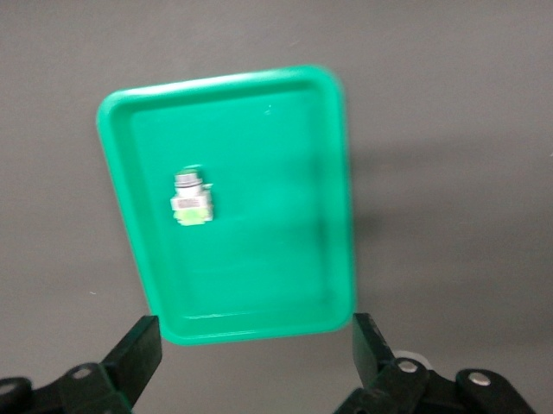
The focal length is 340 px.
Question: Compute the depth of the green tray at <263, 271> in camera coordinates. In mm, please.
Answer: 449 mm

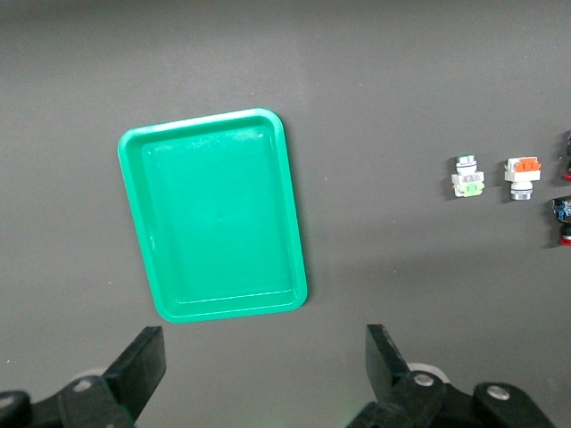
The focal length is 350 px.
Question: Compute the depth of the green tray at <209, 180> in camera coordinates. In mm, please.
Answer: 571 mm

